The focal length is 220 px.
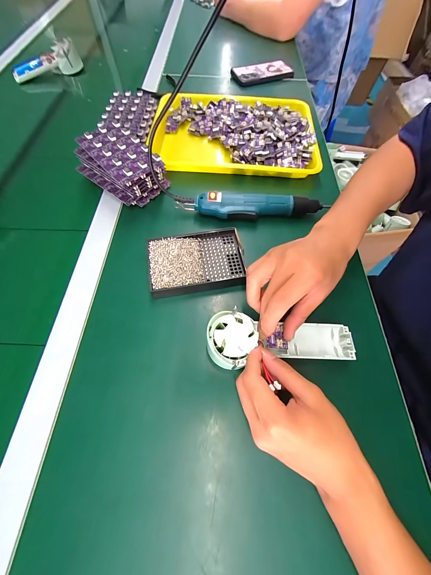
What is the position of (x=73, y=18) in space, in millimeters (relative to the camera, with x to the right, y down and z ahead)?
(-617, -1167, 971)

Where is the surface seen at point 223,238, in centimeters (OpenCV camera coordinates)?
(1.2, -7.7, 35.1)

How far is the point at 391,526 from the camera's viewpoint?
0.171 m

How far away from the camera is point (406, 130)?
30.8 cm

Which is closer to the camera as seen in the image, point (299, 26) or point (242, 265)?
point (242, 265)

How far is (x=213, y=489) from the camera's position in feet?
0.735

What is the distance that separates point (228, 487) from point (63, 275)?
1091mm

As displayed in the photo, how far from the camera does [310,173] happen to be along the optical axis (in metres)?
0.408

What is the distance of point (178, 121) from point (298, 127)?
0.846 ft

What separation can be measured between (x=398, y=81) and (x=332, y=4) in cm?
99.0

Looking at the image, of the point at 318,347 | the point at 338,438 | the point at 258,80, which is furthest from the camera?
the point at 258,80

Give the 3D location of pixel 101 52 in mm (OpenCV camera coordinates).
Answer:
(-599, -1240, 1181)

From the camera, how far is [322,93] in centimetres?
84.5

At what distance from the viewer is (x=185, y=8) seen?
83.8 cm

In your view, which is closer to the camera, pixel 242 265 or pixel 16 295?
pixel 242 265

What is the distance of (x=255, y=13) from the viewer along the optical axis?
685 mm

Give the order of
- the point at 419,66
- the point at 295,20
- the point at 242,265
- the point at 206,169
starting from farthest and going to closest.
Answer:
1. the point at 419,66
2. the point at 295,20
3. the point at 206,169
4. the point at 242,265

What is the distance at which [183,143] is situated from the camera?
491mm

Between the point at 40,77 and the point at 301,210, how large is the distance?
781mm

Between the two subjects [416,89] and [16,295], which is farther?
[416,89]

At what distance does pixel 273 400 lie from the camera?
0.199m

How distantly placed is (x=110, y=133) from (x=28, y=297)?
2.955 ft

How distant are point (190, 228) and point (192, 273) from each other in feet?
0.387
